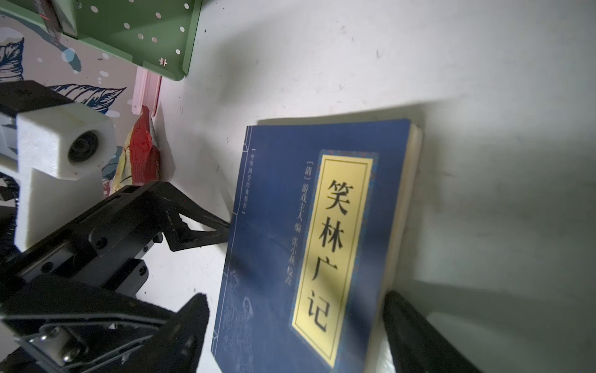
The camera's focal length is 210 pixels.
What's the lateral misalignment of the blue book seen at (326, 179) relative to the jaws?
Right 14 mm.
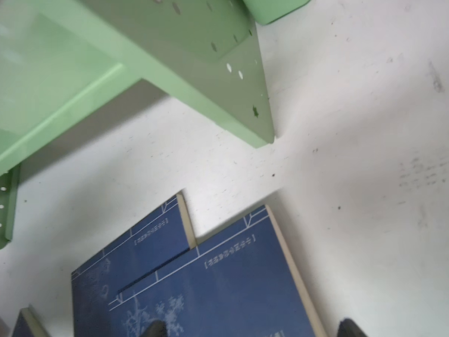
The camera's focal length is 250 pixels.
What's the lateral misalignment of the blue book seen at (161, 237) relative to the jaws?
Left 86 mm.
